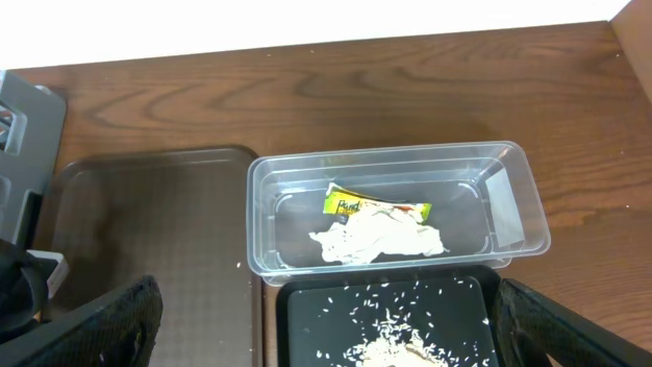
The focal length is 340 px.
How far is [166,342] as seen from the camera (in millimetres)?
410

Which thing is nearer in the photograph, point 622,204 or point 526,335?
point 526,335

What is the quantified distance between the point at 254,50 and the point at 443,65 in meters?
0.317

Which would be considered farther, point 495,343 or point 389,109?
point 389,109

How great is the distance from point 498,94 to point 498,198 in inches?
7.87

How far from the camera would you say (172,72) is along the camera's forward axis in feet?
1.822

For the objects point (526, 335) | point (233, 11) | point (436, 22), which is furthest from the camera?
point (436, 22)

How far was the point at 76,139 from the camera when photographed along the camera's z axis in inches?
20.13

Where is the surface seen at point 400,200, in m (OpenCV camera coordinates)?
(0.104, 0.024, 0.472)

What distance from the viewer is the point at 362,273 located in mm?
432

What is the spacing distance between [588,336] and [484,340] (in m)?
0.408

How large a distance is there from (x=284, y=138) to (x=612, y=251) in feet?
1.573

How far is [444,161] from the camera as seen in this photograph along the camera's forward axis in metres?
0.423

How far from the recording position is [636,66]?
55.7 centimetres

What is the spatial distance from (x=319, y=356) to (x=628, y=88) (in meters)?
0.632

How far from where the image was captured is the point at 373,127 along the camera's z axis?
0.519 metres

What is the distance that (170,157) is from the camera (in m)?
0.496

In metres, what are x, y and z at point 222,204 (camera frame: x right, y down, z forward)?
(-0.145, 0.030, 0.472)

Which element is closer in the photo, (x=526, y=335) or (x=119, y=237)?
(x=526, y=335)

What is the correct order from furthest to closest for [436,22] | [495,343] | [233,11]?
[436,22] > [233,11] > [495,343]

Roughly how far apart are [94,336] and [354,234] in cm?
38.0

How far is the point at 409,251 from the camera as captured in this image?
1.418 ft

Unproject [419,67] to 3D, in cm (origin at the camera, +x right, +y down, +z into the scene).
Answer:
(15.4, -19.2, 55.9)
